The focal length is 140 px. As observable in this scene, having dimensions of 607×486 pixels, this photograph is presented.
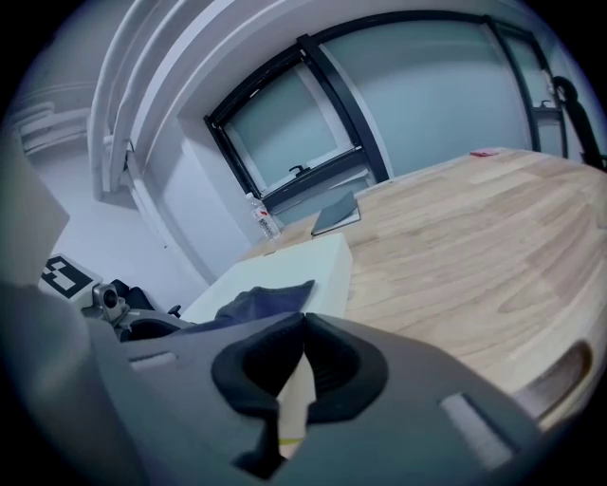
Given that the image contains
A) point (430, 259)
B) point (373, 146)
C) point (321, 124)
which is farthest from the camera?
point (321, 124)

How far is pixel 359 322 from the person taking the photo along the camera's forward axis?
0.15 m

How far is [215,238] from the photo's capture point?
107.3 centimetres

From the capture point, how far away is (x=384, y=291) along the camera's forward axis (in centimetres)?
16.2

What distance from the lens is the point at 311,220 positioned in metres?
0.60

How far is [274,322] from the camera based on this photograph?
0.09m

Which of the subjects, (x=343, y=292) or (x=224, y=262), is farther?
(x=224, y=262)

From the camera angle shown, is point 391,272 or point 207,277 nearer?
point 391,272

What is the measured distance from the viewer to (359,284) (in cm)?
19.4

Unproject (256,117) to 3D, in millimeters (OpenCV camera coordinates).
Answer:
(-348, -930, 835)

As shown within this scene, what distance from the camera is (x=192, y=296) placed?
3.818 feet

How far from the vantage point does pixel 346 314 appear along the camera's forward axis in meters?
0.16

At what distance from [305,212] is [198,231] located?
37.29 inches

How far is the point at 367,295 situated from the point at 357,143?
37.03 inches

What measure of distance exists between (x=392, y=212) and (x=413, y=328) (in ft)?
0.94

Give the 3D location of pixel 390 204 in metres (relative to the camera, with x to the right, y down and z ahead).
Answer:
(0.242, -0.107, 0.359)

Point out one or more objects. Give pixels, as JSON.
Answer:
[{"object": "cloth", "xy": [262, 302]}]

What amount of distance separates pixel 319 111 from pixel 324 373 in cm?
117.0
